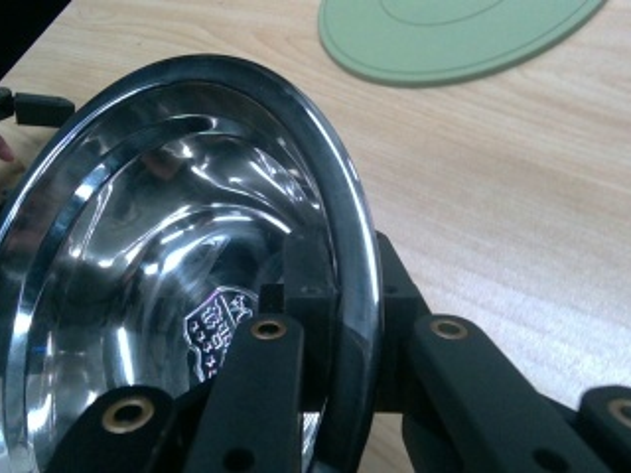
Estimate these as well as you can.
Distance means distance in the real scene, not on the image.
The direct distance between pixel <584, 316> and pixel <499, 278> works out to 2.9 centimeters.
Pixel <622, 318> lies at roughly 14.6 centimeters from the camera.
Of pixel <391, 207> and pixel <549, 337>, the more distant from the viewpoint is pixel <391, 207>.
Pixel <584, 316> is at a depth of 14.9 centimeters.
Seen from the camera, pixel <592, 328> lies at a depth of 14.7 centimeters.
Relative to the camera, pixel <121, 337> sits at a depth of 15.7 centimeters.
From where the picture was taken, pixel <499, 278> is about 16.5 centimeters away.
